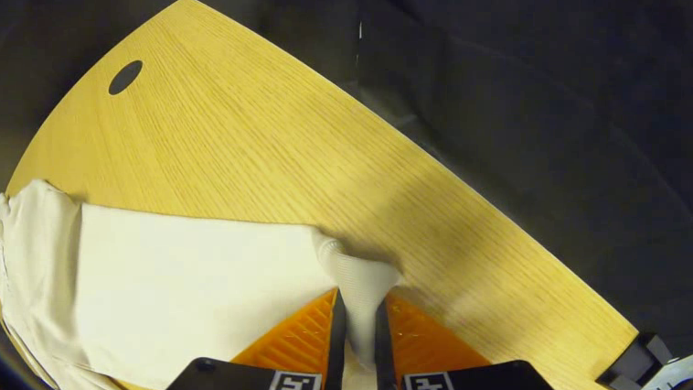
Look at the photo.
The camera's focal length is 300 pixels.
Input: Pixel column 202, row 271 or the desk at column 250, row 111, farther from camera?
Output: the desk at column 250, row 111
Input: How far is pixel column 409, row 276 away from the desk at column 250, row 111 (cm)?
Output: 18.3 centimeters
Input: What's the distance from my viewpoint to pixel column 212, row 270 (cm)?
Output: 17.1 centimeters
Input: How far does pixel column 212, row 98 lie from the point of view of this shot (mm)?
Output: 233 millimeters
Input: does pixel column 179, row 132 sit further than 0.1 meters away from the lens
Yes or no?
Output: yes
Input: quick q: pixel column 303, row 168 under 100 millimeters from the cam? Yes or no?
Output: no
